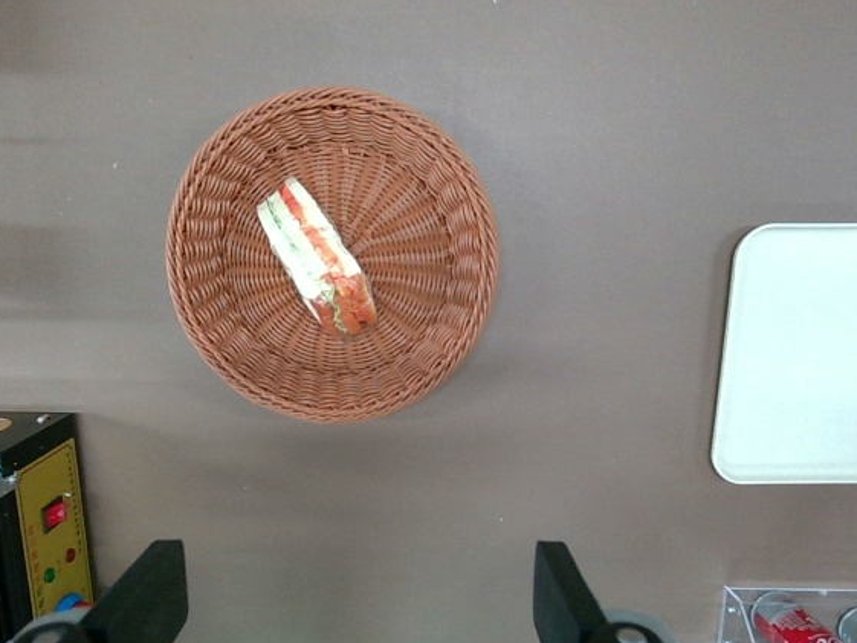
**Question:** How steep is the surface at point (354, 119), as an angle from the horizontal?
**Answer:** 61 degrees

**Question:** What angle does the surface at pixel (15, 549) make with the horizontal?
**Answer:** 78 degrees

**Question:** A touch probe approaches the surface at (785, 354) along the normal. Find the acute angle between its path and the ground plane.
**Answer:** 90 degrees

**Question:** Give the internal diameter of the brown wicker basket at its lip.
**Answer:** 27.5 cm

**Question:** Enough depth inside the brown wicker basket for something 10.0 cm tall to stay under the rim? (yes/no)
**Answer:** No

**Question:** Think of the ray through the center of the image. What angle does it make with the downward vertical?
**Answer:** 9 degrees

